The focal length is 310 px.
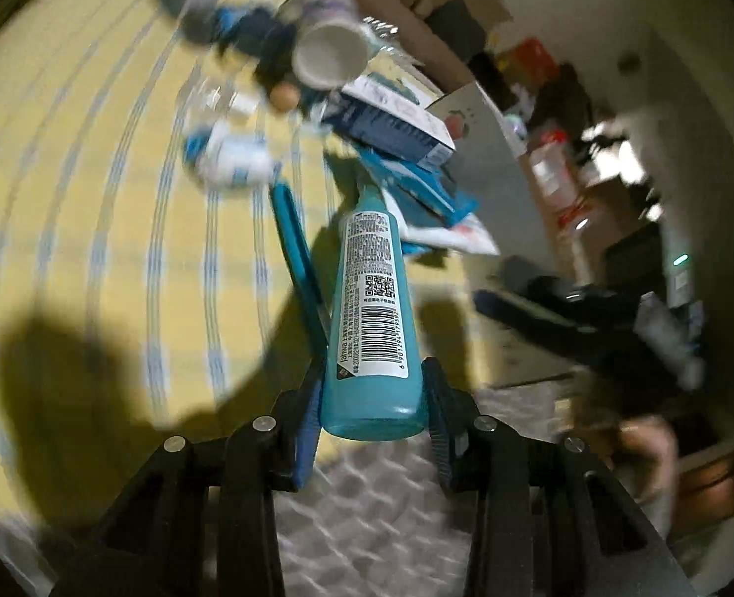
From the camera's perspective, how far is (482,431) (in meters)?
0.074

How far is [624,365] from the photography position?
15.6 cm

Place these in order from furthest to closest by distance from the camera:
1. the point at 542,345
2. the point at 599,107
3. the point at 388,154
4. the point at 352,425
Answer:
the point at 599,107 > the point at 388,154 > the point at 542,345 > the point at 352,425

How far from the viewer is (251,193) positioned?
0.536 ft

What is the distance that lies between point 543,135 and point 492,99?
843mm

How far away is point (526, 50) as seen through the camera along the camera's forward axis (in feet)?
4.746

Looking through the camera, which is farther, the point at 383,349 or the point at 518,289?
the point at 518,289

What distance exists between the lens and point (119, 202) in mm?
104

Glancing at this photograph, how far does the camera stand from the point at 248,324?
14.5 cm

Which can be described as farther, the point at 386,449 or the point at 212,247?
the point at 386,449

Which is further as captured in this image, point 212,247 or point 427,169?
point 427,169

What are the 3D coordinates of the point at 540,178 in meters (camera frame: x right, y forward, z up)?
(0.428, 0.627, 0.295)

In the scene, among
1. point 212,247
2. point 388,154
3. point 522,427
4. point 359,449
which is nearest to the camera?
point 212,247

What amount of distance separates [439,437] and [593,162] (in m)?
3.799

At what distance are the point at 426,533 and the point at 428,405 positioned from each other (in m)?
0.193

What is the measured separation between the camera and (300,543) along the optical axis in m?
0.126

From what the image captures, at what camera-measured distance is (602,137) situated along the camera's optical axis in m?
2.246

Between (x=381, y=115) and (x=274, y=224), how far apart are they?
138 mm

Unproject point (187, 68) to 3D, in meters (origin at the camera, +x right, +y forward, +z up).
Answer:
(-0.124, 0.137, 0.155)

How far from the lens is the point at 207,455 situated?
2.70 inches

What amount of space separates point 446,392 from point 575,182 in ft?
2.674

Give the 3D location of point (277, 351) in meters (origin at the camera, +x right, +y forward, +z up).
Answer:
(-0.047, 0.154, -0.028)

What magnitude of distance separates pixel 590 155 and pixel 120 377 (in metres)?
3.825
